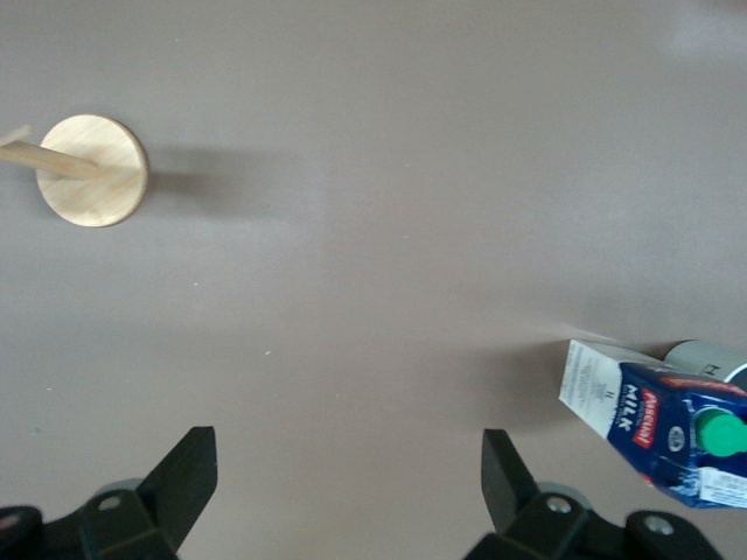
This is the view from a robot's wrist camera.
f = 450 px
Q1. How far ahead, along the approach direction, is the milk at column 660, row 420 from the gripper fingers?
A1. Looks like 6.8 inches.

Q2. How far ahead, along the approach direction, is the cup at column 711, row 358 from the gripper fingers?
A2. Looks like 10.8 inches.

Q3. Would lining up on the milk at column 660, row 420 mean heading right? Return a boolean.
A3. True

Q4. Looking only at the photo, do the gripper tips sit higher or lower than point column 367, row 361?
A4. In the photo, the gripper tips appear lower than point column 367, row 361.

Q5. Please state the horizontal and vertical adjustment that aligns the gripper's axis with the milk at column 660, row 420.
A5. Move the gripper 8.9 inches right and 2.2 inches down.

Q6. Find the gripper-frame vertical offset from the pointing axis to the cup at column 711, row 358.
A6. The up/down move of the end effector in its own frame that lines it up with the cup at column 711, row 358 is 1.3 inches down.

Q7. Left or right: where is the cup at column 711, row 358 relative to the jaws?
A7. Going by the photo, right.

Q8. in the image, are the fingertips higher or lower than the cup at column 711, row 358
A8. In the image, the fingertips appear lower than the cup at column 711, row 358.

